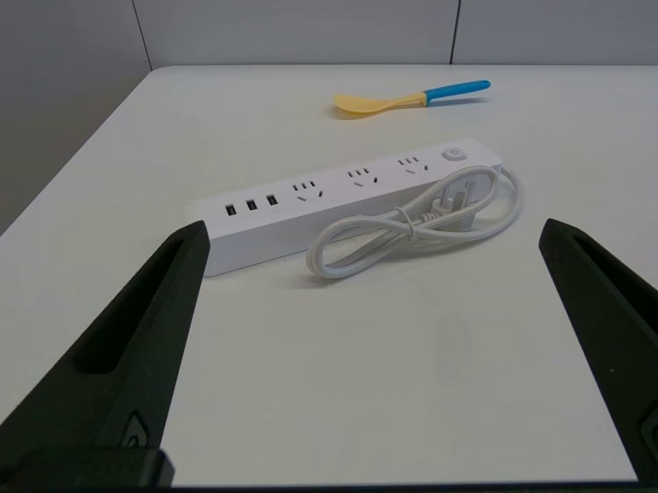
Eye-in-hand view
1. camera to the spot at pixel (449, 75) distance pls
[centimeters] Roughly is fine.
The camera is 58 cm from the spot at pixel (449, 75).
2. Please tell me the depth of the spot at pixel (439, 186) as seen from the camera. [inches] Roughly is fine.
The depth is 12 in.
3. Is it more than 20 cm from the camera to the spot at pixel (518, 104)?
yes
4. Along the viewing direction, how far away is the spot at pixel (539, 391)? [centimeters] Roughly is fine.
It's roughly 21 cm from the lens.
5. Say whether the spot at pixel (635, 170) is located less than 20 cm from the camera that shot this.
no
